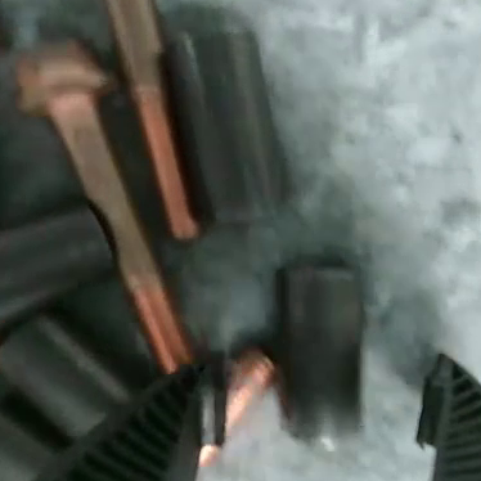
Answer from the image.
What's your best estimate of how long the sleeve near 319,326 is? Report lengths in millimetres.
At full length, the sleeve near 319,326 measures close to 36 millimetres.

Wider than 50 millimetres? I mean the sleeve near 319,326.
No

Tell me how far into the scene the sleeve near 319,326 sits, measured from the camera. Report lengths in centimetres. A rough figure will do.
The distance from the camera to the sleeve near 319,326 is 11 centimetres.

